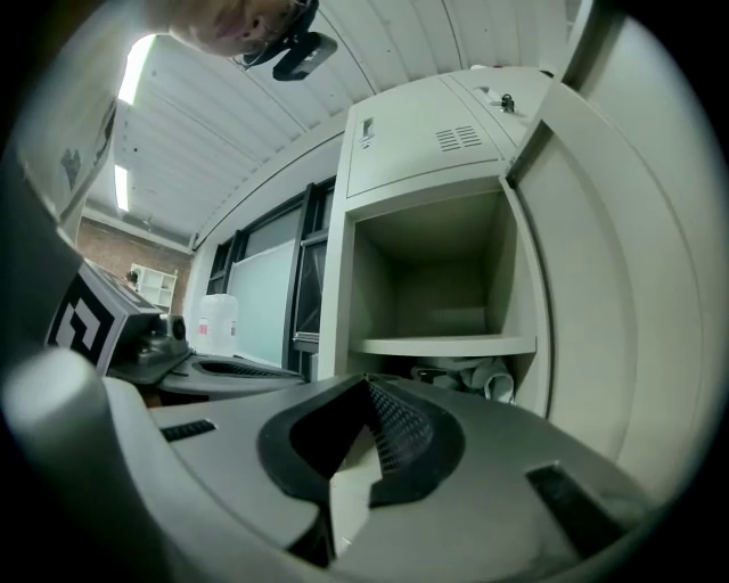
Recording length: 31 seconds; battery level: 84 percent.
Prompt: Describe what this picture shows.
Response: A wide-angle view from a gripper shows a pale metal cabinet with an open compartment, windows beside it, a ribbed white ceiling and part of a person's face at the top.

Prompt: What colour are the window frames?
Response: The window frames are black.

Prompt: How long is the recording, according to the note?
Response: 31 seconds

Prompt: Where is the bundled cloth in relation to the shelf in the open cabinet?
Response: The bundled cloth is under the shelf.

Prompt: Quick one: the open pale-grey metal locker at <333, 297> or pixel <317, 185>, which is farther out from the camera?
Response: pixel <317, 185>

